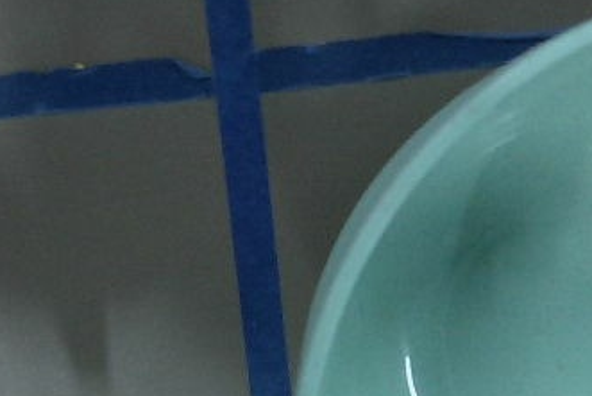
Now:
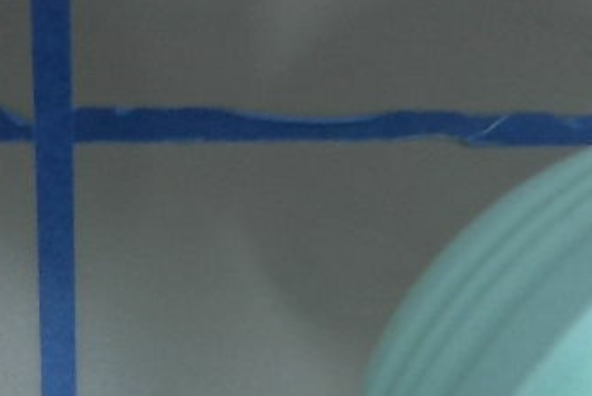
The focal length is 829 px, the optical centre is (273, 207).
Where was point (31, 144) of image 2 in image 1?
[212, 100]
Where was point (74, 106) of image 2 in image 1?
[256, 49]
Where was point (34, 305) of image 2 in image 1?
[233, 292]
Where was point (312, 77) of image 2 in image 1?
out of view
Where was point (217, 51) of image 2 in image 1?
out of view
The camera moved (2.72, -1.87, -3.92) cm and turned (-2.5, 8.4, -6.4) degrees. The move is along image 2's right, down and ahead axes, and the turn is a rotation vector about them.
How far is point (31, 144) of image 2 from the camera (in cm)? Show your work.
Match in image 1: (212, 100)
Lens distortion: small
Without the rotation = (212, 100) rotated by (2.5, -8.4, 6.4) degrees = (102, 47)
Parallax in y = 47 - 144 = -97 px
Pixels from centre = 47 - 207 = -160 px
Depth = (focal length * move down - pixels from centre * move ahead) / parallax = (829 * (-1.87) - (-160) * (-3.92)) / (-97) = (-1550.23 - 627.2) / (-97) = -2177.43 / (-97) = 22.4 cm
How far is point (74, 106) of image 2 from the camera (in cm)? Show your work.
Match in image 1: (256, 49)
Lens distortion: small
Without the rotation = (256, 49) rotated by (2.5, -8.4, 6.4) degrees = (153, 1)
Parallax in y = 1 - 106 = -105 px
Pixels from centre = 1 - 207 = -206 px
Depth = (focal length * move down - pixels from centre * move ahead) / parallax = (829 * (-1.87) - (-206) * (-3.92)) / (-105) = (-1550.23 - 807.52) / (-105) = -2357.75 / (-105) = 22.5 cm
